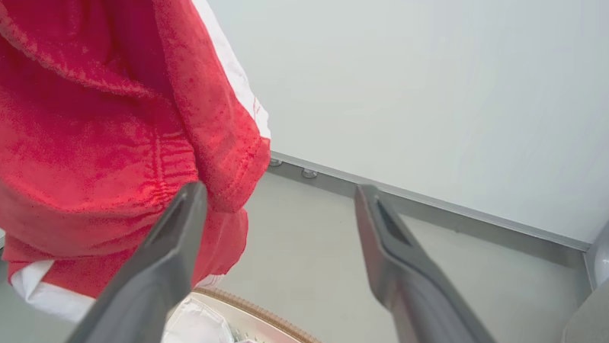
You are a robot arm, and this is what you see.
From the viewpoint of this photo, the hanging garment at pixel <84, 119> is 127 mm away.
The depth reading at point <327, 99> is 733 mm.
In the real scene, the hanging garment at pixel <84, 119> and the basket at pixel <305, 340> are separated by 371 mm, point to point.
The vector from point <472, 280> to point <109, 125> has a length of 721 mm.
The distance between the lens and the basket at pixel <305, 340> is 424 mm.
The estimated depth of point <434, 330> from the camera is 69 mm.
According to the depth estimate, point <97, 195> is 130 mm from the camera.
